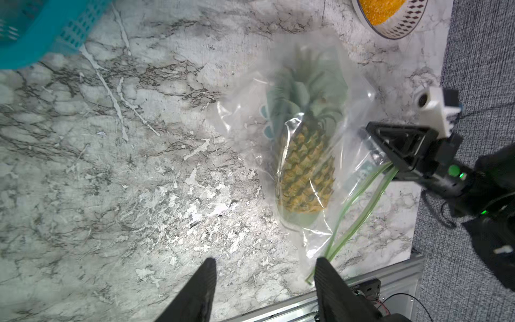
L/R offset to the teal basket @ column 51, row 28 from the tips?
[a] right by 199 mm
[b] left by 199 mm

b

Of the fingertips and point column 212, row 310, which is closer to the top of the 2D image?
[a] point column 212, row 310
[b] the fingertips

b

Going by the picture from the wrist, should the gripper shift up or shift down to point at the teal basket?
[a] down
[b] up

b

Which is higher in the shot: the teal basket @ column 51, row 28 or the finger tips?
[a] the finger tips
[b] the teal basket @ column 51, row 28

b

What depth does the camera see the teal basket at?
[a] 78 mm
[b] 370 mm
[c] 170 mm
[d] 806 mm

c

